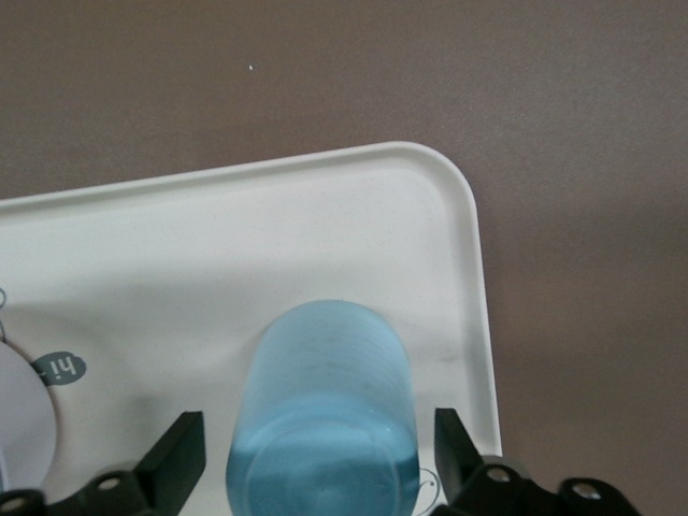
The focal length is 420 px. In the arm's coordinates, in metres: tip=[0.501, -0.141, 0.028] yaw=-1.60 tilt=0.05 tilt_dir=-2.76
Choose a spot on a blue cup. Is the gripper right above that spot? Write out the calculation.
Blue cup: pixel (326, 413)
Where the gripper would land: (321, 420)
Offset right in the image ~ 0.003 m
Offset up in the image ~ 0.027 m
Image right, in the arm's axes = (cos(yaw), sin(yaw)) = (cos(-1.60), sin(-1.60)) = (-0.029, -1.000)
Image up, in the arm's axes = (-sin(yaw), cos(yaw)) = (1.000, -0.029)
Move = offset right * image right + offset up * image up = 0.003 * (-0.029, -1.000) + 0.027 * (1.000, -0.029) = (0.027, -0.004) m
New position = tip + move = (0.501, -0.141) + (0.027, -0.004) = (0.528, -0.145) m
Length of the move = sqrt(0.027**2 + (-0.004)**2) = 0.027 m
Lined up (within 0.02 m)? 0.027 >= 0.02, so no
